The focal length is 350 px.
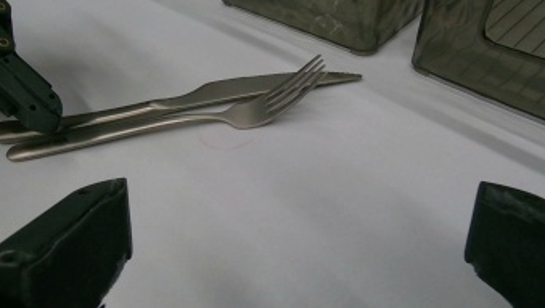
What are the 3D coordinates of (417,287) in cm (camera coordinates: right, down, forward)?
(5.4, 5.0, 13.1)

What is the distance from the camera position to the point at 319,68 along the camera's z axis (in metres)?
0.21

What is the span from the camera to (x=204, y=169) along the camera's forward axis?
0.591ft

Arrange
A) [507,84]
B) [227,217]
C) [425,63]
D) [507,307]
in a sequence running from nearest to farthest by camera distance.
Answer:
[507,307] < [227,217] < [507,84] < [425,63]

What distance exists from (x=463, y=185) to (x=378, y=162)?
38 millimetres

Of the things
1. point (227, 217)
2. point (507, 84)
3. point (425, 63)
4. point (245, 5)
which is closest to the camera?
point (227, 217)

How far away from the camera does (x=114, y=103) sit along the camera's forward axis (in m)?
0.23

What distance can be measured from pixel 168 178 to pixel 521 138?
0.17m

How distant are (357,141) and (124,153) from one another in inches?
5.02

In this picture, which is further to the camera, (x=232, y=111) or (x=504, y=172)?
(x=232, y=111)

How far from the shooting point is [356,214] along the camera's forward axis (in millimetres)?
154

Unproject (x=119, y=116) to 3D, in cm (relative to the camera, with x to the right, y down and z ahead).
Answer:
(-9.2, -2.3, 20.7)

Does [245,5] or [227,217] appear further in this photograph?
[245,5]

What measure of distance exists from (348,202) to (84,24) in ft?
0.93

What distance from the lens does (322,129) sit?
0.623 ft

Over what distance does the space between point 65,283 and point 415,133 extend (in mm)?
166

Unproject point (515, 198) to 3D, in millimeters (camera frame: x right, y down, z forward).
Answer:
(50, 9, 72)

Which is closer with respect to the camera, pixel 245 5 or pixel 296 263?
pixel 296 263

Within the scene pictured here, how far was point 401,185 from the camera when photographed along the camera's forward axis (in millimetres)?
161

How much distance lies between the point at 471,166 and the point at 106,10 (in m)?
0.32

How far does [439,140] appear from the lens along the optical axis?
0.578ft

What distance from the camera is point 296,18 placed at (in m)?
0.25

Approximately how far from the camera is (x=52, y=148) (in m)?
0.20
